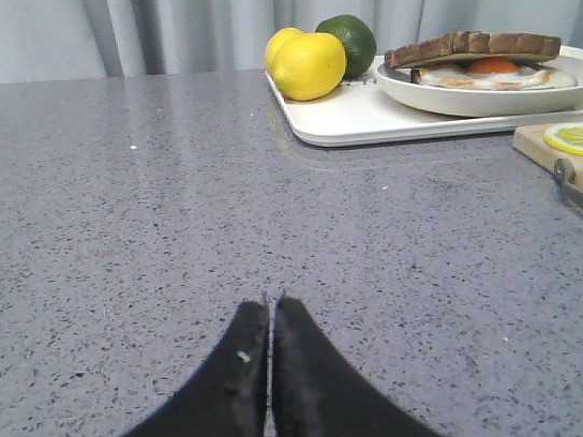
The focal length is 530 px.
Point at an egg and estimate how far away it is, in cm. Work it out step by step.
Position in the image: (494, 74)
Edge pixels: (413, 73), (567, 73)
Span in the image = 567 - 413 = 154 px
Real span ≈ 13.8 cm
Depth = focal length · real span / span in the image = 530 · 13.8 / 154 = 47.5 cm
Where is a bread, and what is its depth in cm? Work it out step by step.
Position in the image: (461, 45)
Edge pixels: (472, 31), (473, 58)
Span in the image = √((473 - 472)² + (58 - 31)²) = 27 px
Real span ≈ 2.3 cm
Depth = focal length · real span / span in the image = 530 · 2.3 / 27 = 45.1 cm
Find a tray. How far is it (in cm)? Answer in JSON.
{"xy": [356, 115], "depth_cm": 48.4}
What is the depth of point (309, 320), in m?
0.103
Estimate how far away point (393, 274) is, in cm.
25.6
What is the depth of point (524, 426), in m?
0.178
